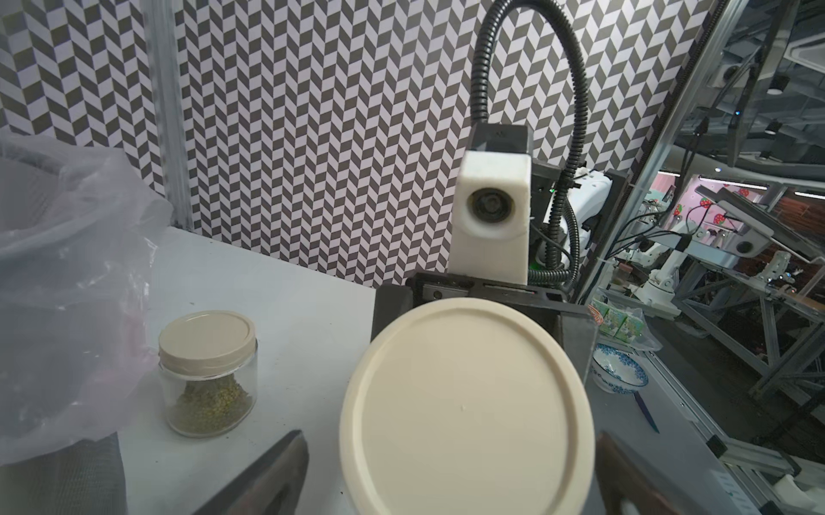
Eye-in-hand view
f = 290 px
In the camera picture, the vertical way to aim at the lid @ (x=468, y=419) is up.
The side of the gripper that the lid @ (x=468, y=419) is on is the right.
Compared with the fingertips, the jar @ (x=207, y=351) sits off to the side by 216 mm left.
The forward offset of the jar @ (x=207, y=351) from the gripper's fingertips along the approach axis is 153 mm.
Looking through the camera, the lid @ (x=468, y=419) is about 87 mm away.
